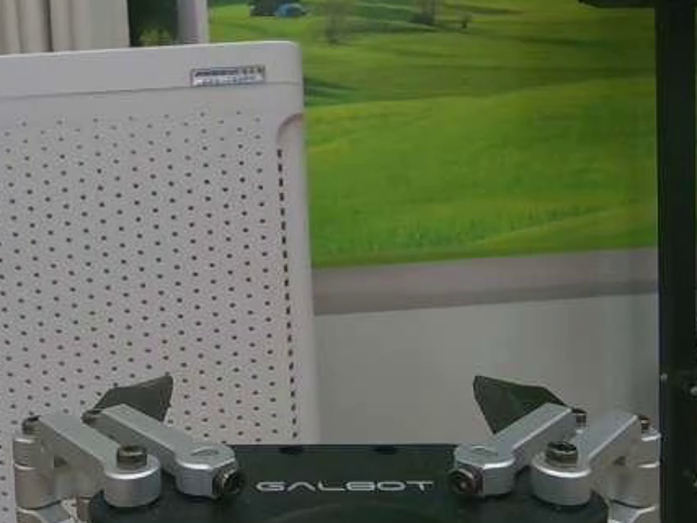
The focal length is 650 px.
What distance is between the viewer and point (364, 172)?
1141 millimetres

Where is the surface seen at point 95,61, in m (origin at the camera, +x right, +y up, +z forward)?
(-0.238, 0.188, 0.580)

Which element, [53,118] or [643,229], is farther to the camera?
[643,229]

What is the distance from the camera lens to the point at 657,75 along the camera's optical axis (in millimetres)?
1055

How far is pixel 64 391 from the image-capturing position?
61.1 cm

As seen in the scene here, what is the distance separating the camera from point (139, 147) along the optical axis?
0.594 metres

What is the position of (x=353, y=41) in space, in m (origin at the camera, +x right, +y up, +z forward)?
(0.007, 0.382, 1.114)

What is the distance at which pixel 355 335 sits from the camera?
1.172 metres

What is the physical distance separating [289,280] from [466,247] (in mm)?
607

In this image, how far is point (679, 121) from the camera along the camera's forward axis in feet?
3.408

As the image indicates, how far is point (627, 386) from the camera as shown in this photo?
1.228 metres

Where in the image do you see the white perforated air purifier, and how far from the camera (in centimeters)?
(12, 330), 60.0 centimeters

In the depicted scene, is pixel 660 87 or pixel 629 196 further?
pixel 629 196

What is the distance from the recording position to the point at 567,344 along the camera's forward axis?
1.209 m

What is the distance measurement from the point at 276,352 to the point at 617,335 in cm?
80.9

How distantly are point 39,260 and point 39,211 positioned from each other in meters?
0.047

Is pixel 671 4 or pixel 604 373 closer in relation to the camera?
pixel 671 4

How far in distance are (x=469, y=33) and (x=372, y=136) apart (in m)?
0.244
